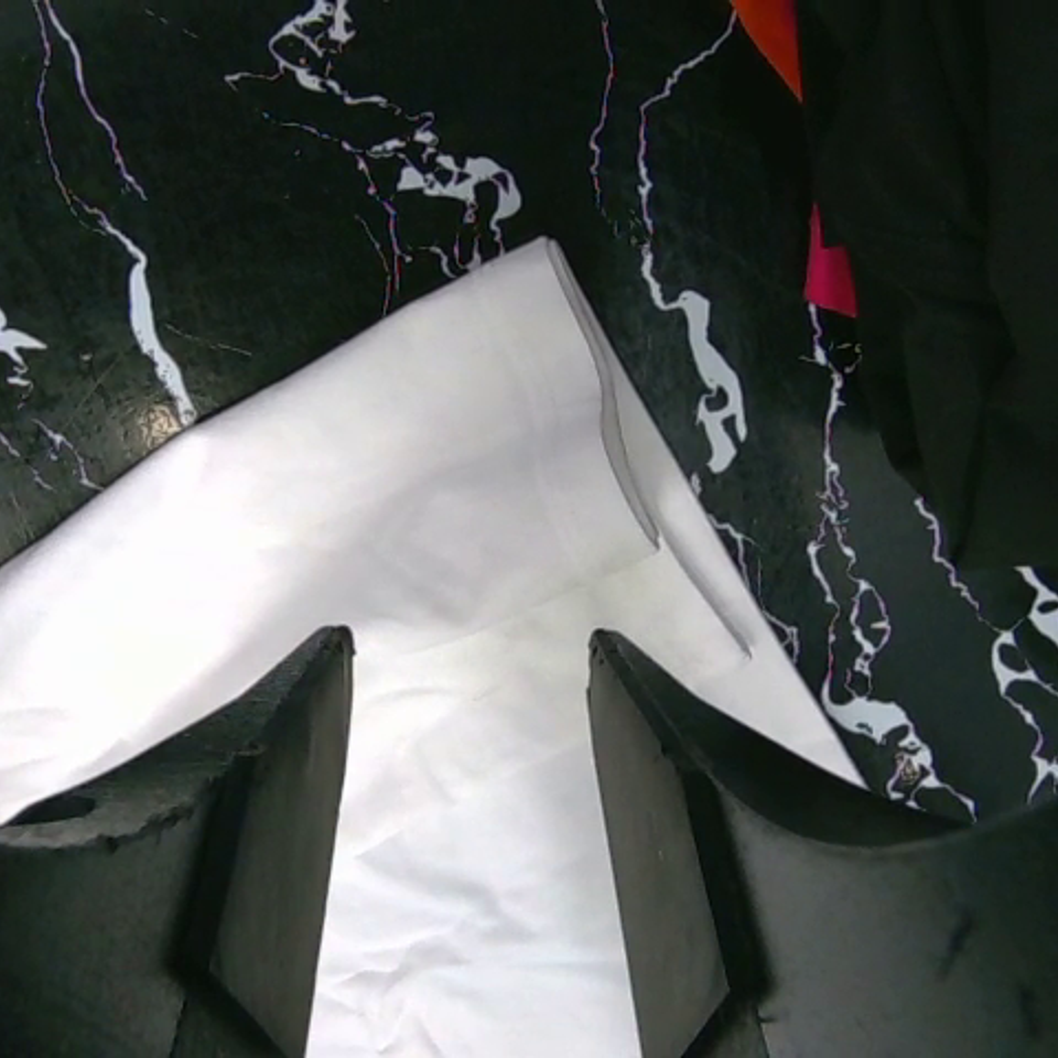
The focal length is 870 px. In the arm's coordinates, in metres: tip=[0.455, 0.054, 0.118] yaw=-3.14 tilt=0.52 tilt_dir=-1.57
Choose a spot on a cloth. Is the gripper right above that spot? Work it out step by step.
Cloth: at (459, 490)
Spot straight below the gripper: (469, 498)
Error right in the image ≈ -0.003 m
Error up in the image ≈ 0.000 m
Image right, in the arm's axes = (cos(yaw), sin(yaw)) = (cos(-3.14), sin(-3.14)) = (-1.000, -0.002)
Image up, in the arm's axes = (-sin(yaw), cos(yaw)) = (0.002, -1.000)
Move = error right × image right + error up × image up = -0.003 × (-1.000, -0.002) + 0.000 × (0.002, -1.000) = (0.003, 0.000) m
Target = tip + move = (0.455, 0.054) + (0.003, 0.000) = (0.458, 0.054) m
Distance to move = √(0.003² + 0.000²) = 0.003 m
Lined up (within 0.02 m)? 0.003 < 0.02, so yes
